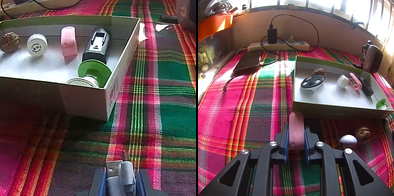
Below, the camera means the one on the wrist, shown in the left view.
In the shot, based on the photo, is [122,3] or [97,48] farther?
[122,3]

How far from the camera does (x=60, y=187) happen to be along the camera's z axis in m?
0.12

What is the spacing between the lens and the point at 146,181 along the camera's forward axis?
9.3cm

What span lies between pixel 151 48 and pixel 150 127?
0.445 ft

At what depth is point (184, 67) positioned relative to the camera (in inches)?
8.31

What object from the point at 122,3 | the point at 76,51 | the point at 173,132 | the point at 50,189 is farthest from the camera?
the point at 122,3

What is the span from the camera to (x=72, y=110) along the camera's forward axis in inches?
6.40

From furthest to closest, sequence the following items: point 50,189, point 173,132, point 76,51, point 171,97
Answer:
point 76,51 → point 171,97 → point 173,132 → point 50,189

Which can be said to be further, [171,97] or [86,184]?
[171,97]

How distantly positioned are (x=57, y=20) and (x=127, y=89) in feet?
0.54

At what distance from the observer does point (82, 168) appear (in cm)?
13.1

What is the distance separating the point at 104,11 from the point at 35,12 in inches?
6.91

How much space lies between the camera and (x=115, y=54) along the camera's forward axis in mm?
233

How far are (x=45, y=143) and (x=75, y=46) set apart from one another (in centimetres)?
12.5

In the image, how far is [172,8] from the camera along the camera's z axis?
0.40 metres

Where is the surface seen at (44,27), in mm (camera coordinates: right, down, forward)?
(-84, -111, 284)

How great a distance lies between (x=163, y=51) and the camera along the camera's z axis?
239mm

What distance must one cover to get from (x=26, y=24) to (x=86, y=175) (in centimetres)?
26.4

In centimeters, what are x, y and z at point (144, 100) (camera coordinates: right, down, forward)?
(4.2, 0.2, 17.3)

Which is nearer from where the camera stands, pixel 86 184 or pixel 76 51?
pixel 86 184

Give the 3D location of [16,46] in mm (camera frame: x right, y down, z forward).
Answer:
(-123, -81, 271)

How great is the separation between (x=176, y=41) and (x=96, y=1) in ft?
0.88

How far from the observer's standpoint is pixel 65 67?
223 mm
